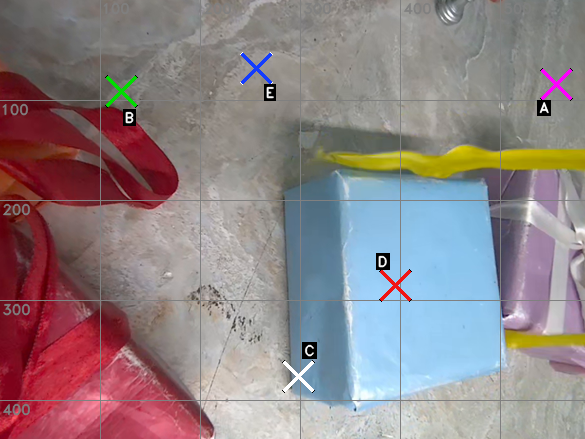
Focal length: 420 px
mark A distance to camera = 50 cm
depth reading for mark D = 25 cm
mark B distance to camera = 28 cm
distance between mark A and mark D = 41 cm
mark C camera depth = 29 cm
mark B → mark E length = 10 cm
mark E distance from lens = 33 cm
